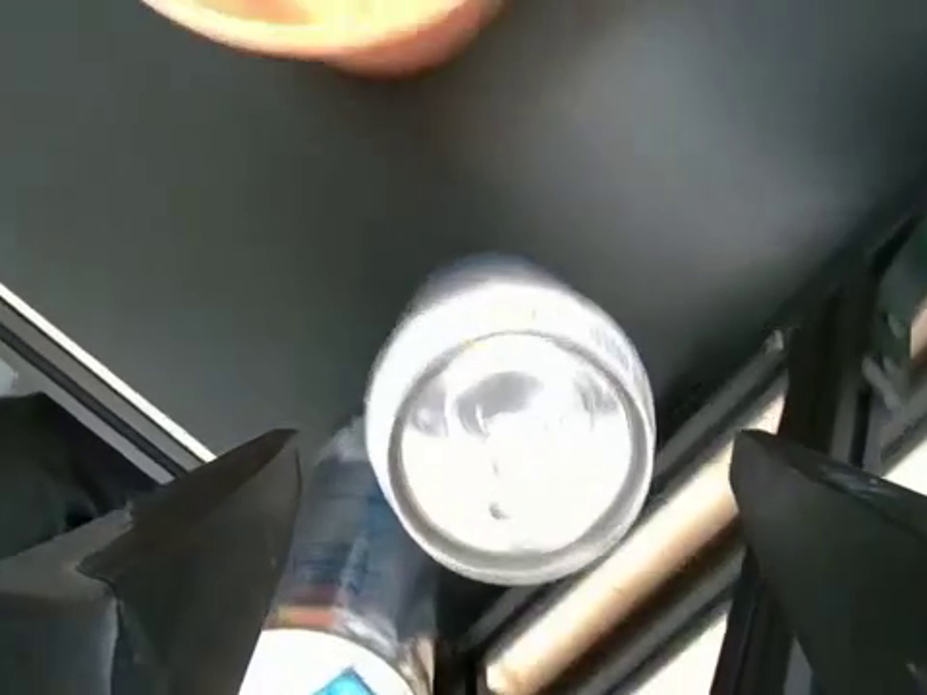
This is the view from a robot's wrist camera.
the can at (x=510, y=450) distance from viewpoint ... 0.13 m
